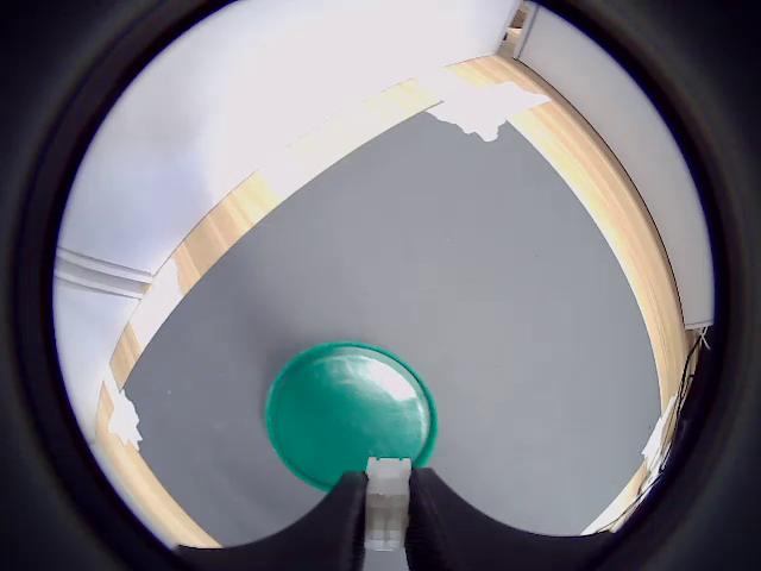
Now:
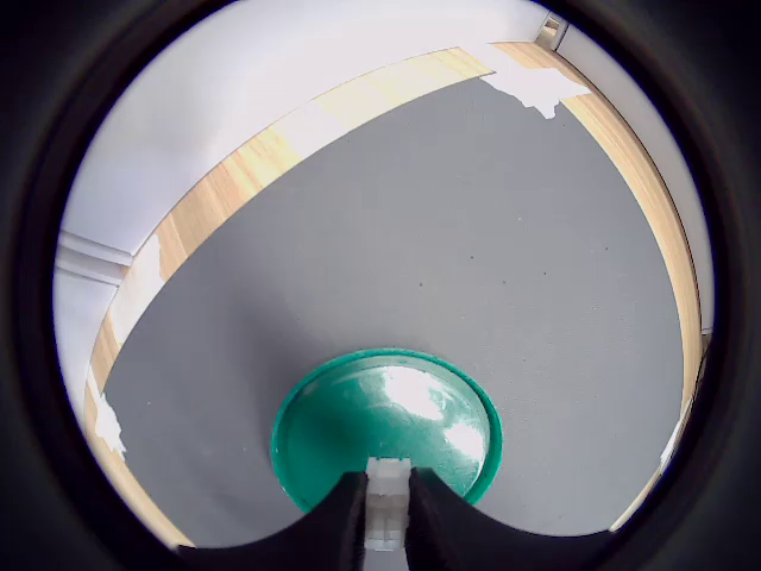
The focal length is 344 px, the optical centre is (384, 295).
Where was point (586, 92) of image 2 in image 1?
[543, 100]
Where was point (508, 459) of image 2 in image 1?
[449, 432]
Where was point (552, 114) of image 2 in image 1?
[494, 136]
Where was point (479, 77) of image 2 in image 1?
[426, 110]
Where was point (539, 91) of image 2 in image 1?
[483, 114]
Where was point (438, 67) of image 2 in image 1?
[391, 105]
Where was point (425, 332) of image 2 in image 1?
[372, 329]
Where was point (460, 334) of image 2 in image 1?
[399, 330]
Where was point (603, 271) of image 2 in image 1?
[534, 275]
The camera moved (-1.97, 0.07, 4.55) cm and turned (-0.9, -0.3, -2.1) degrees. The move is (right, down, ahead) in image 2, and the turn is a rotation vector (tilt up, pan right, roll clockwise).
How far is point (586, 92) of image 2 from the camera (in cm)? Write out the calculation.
Same point in image 1: (543, 100)
Lens distortion: too large to triangulate
Depth by eye ≈ 14.3 cm
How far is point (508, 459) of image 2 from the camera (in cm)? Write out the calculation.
Same point in image 1: (449, 432)
Lens distortion: too large to triangulate
Depth by eye ≈ 11.2 cm
